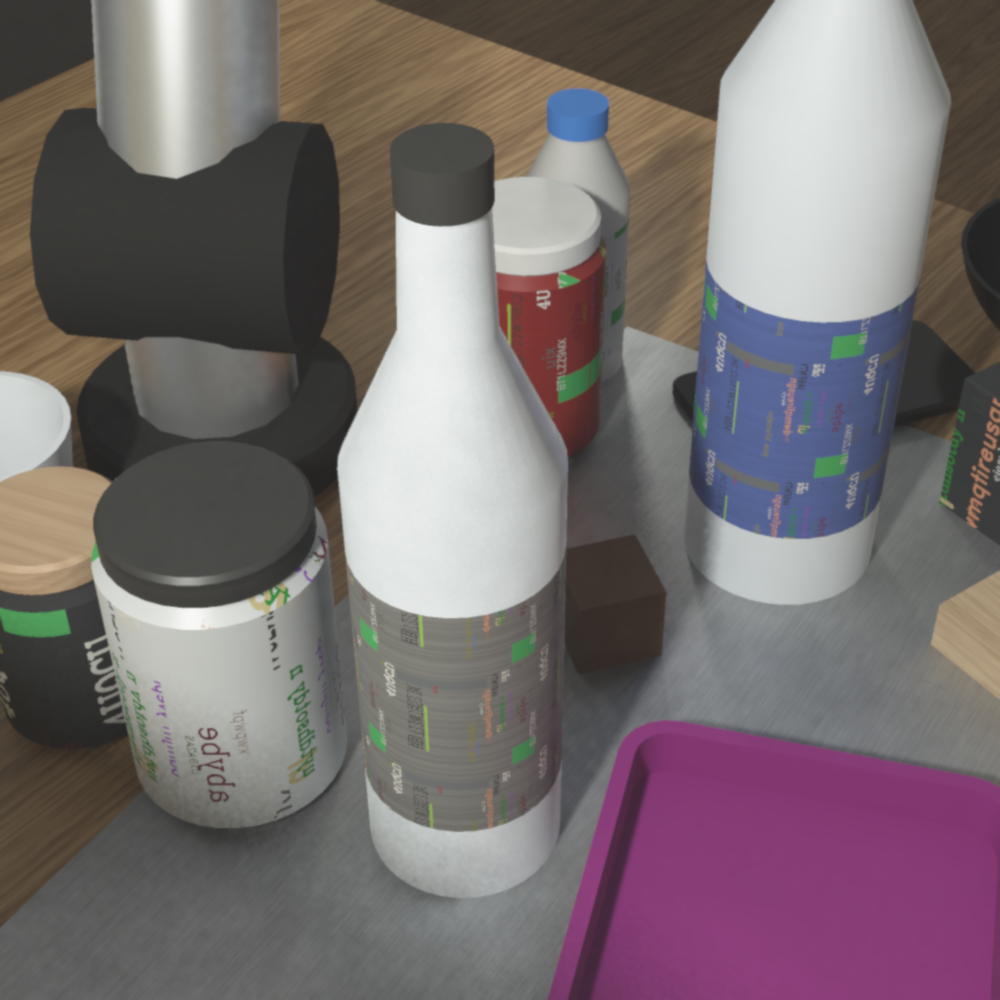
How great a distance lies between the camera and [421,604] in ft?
1.831

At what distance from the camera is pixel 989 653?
72.7 cm

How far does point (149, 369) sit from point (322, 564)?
0.703 feet

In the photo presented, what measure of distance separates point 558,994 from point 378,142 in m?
0.663

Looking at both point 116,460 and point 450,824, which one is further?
point 116,460

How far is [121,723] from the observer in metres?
0.710

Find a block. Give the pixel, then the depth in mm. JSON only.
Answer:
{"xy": [612, 605], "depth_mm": 725}

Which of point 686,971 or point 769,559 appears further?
point 769,559

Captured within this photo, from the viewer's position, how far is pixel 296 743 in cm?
66.0

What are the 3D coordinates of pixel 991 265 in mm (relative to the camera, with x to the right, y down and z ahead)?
(272, -130, 946)

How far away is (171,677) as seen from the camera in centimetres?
62.3

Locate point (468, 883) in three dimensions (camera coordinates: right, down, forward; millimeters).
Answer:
(-12, 146, 652)

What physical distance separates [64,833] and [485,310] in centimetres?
30.5

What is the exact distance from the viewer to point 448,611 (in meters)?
0.558

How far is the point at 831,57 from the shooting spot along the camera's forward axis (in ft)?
2.041

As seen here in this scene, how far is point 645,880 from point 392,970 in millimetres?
103

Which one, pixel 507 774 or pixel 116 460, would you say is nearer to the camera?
pixel 507 774

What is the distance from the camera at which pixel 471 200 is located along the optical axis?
488 mm
